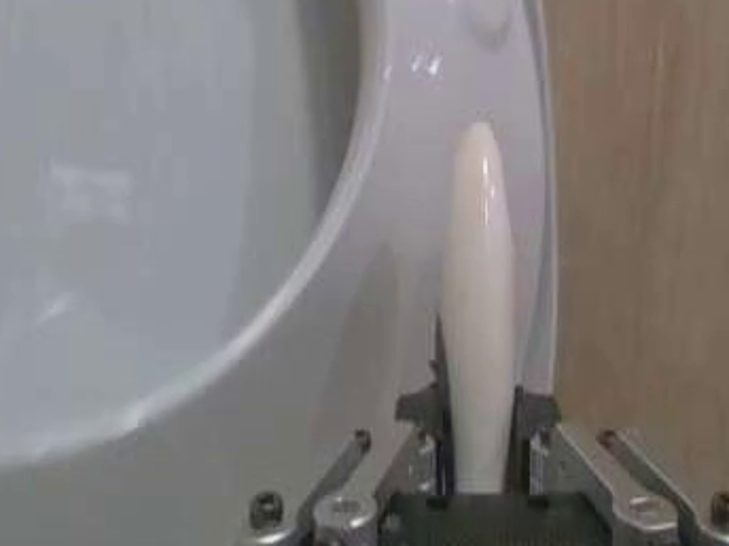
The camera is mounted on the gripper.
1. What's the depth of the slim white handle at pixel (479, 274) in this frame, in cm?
16.7 cm
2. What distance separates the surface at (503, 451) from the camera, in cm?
16.6 cm
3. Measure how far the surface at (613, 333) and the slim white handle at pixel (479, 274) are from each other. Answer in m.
0.395 m
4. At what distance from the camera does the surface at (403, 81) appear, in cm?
24.6 cm
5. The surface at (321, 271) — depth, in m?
0.223 m
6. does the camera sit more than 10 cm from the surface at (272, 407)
yep
